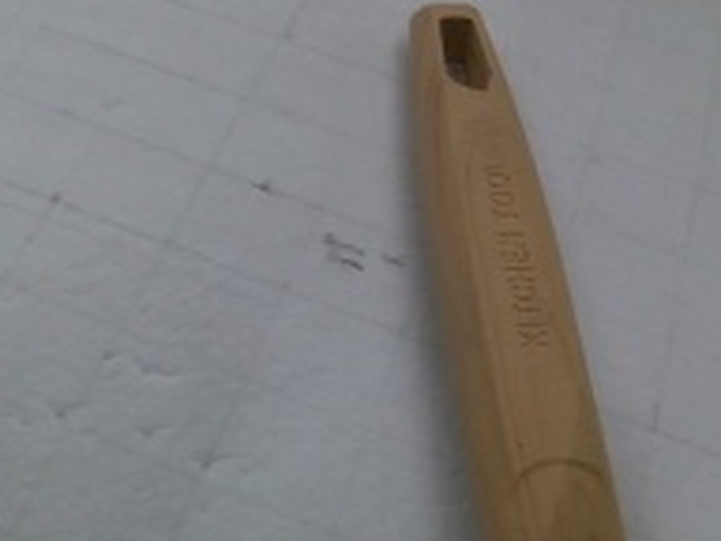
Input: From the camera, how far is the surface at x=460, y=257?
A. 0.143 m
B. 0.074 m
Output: A
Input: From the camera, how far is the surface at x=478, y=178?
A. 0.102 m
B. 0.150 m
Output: B
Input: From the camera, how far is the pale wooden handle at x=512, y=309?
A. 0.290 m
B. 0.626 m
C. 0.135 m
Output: C
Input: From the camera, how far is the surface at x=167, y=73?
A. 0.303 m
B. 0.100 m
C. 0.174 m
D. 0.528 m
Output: C
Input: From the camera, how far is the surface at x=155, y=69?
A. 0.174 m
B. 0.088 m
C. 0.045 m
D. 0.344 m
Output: A
